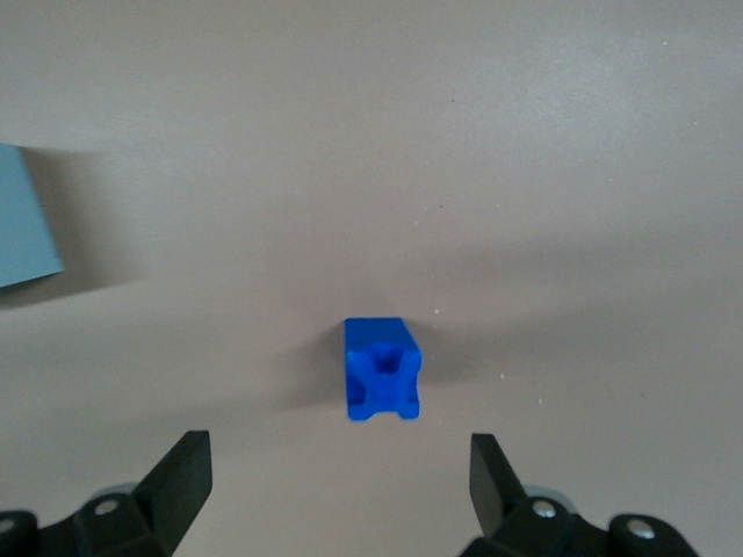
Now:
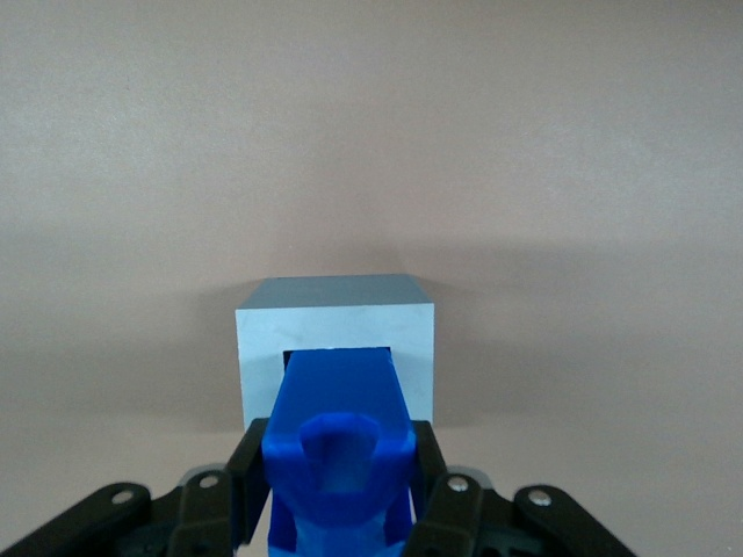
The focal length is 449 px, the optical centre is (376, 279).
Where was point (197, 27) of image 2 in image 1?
out of view
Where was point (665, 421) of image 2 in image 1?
[319, 247]
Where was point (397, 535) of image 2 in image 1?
moved
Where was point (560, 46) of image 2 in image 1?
out of view
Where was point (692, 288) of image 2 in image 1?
[297, 111]
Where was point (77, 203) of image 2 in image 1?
out of view
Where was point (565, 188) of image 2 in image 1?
[132, 38]
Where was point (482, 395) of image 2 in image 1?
[123, 253]
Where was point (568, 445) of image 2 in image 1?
[227, 287]
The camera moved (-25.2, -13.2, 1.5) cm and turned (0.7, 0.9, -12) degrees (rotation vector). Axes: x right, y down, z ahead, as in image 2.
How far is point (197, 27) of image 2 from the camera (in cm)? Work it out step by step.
Same point in image 1: out of view, so can't triangulate
Depth ≈ 24.7 cm
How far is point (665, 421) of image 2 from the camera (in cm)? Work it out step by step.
Same point in image 1: (319, 247)
Lens distortion: small
With the camera's turn undone = (319, 247) rotated by (-0.7, -0.9, 12) degrees = (319, 241)
Parallax in x = 319 − 665 = -346 px
Pixels from centre = 319 − 376 = -57 px
Depth = (focal length × move right − pixels from centre × move ahead) ÷ parallax = (449 × (-25.2) − (-57) × 1.5) ÷ (-346) = (-11314.8 − (-85.5)) ÷ (-346) = -11229.3 ÷ (-346) = 32.5 cm
